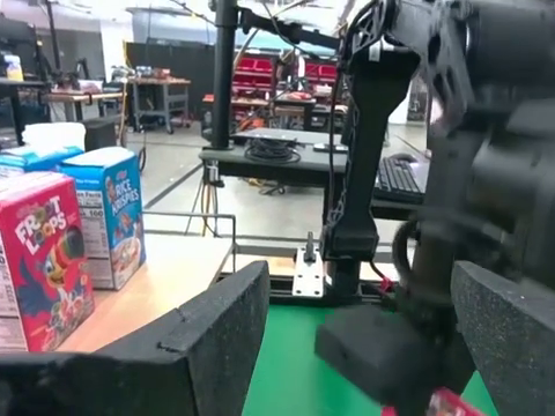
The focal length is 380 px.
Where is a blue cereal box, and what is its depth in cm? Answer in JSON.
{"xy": [102, 169], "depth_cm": 32.2}
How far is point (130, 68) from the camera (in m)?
4.938
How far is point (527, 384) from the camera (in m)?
0.073
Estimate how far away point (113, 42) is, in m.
4.729
